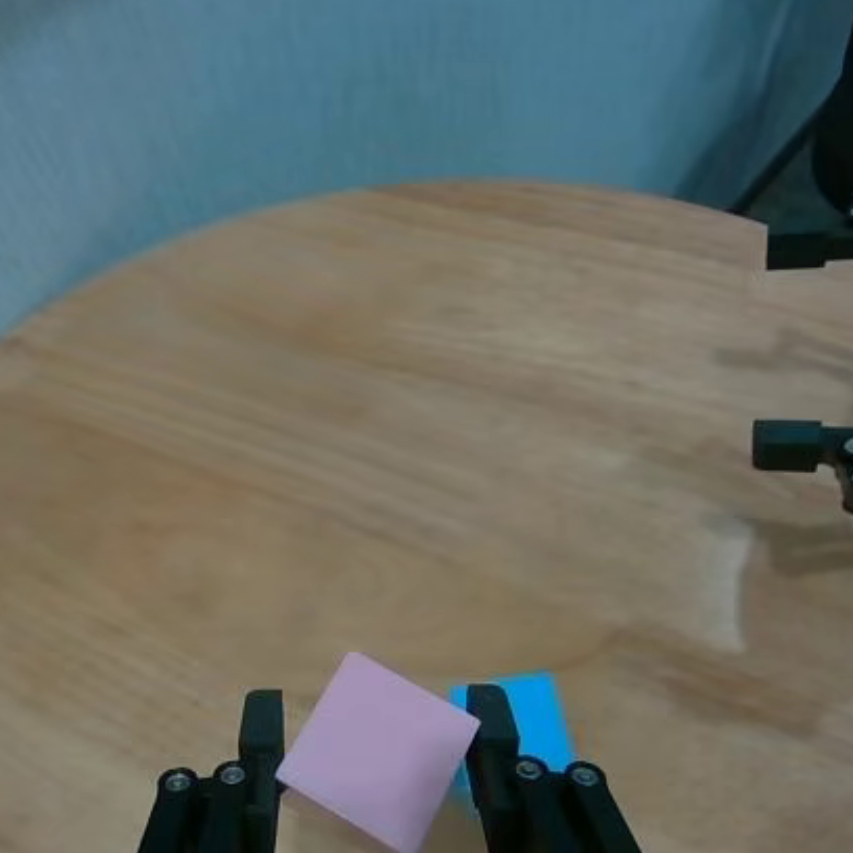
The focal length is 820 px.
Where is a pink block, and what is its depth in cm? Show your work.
Position in the image: (377, 755)
Endpoints: (313, 715), (446, 789)
Apparent size = √((446 − 313)² + (789 − 715)²) = 152 px
True size ≈ 2.9 cm
Depth = focal length × true size ÷ apparent size = 820 × 2.9 ÷ 152 = 15.6 cm
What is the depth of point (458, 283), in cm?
40.5
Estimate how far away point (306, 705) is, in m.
0.304
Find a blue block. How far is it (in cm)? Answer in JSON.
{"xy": [534, 695], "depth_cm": 23.4}
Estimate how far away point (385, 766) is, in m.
0.157
